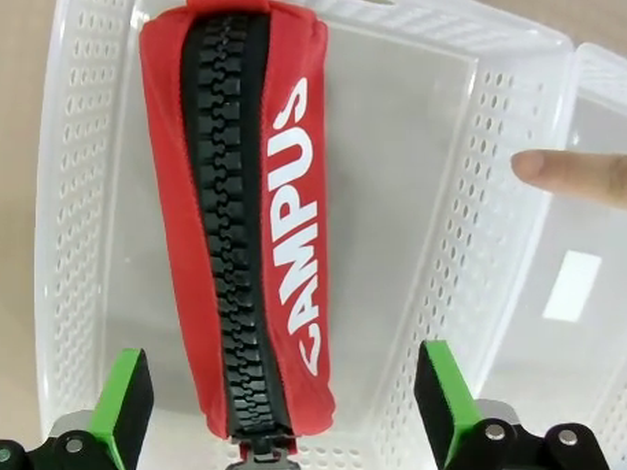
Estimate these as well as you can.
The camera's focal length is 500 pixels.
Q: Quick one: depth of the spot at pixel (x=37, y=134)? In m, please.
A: 0.240 metres.
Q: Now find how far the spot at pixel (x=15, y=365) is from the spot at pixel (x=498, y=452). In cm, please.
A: 30.9 centimetres.
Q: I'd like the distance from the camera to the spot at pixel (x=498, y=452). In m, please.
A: 0.090 metres.
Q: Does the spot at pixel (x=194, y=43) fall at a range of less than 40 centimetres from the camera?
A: Yes.
